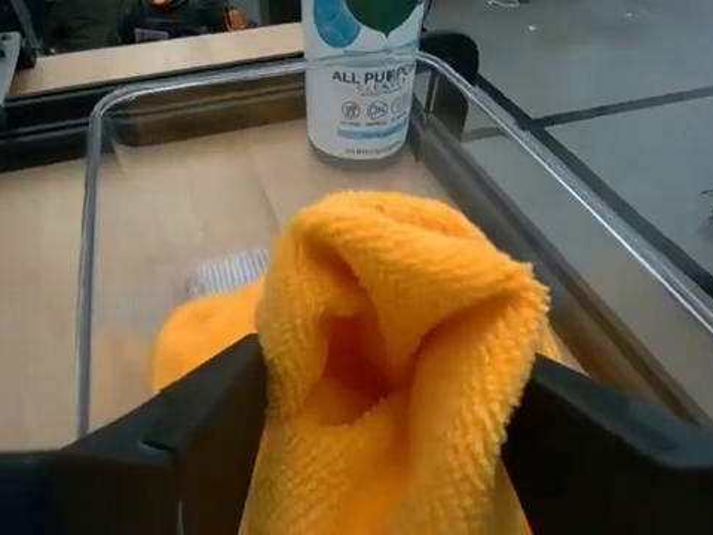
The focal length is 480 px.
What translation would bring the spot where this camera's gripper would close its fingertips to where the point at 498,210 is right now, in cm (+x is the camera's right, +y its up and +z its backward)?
(7.2, 5.0, -15.7)

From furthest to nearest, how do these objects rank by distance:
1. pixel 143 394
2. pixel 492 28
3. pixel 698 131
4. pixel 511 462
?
pixel 492 28 > pixel 698 131 > pixel 143 394 > pixel 511 462

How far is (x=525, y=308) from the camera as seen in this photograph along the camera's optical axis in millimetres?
83

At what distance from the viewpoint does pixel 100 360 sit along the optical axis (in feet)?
0.709

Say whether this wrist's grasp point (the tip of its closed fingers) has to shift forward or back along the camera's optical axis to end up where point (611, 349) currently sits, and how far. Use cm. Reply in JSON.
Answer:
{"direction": "forward", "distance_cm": 10.5}

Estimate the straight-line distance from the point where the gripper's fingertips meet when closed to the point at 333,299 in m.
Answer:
0.023

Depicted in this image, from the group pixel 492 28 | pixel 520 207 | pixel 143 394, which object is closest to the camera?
pixel 143 394

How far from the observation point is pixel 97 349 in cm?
22.0

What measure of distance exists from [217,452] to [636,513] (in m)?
0.056

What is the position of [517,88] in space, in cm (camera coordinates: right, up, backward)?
(72.1, 80.3, -218.6)

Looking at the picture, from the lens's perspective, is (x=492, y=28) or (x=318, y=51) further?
(x=492, y=28)

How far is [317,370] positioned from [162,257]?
0.638ft

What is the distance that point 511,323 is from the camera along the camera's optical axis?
82 millimetres

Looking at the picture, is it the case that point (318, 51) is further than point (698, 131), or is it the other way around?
point (698, 131)

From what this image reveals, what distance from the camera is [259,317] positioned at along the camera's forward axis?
0.323 ft

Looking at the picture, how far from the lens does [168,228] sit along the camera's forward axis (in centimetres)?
27.7

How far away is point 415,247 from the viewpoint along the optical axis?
0.281ft

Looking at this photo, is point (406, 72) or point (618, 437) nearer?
point (618, 437)

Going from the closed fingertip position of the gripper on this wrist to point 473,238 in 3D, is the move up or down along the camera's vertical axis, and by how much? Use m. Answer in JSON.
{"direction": "up", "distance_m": 0.025}

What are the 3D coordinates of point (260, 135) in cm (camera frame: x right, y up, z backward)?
(-7.0, 9.5, -34.4)

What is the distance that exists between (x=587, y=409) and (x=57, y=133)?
0.357 m

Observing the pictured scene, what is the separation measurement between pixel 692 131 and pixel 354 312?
7.939ft

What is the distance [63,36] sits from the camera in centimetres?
201.0

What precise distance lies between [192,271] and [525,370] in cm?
21.0

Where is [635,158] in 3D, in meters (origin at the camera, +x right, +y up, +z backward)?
(1.063, 0.417, -1.878)

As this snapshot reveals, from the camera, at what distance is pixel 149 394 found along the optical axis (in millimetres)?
206

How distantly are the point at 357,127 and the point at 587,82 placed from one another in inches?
91.97
